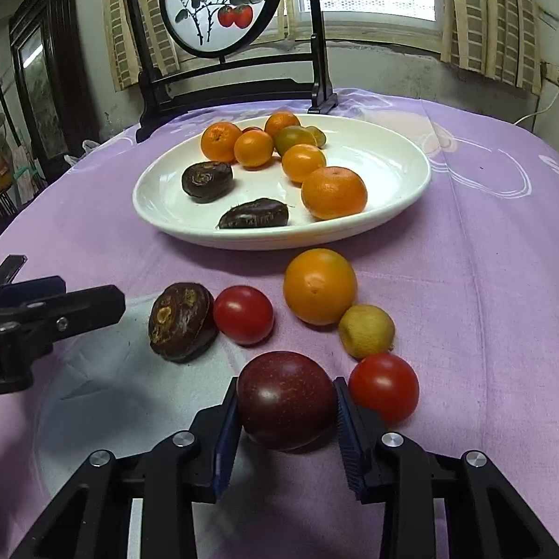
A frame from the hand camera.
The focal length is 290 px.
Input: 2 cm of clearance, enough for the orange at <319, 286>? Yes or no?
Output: no
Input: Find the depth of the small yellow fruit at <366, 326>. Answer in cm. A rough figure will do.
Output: It's 12 cm away.
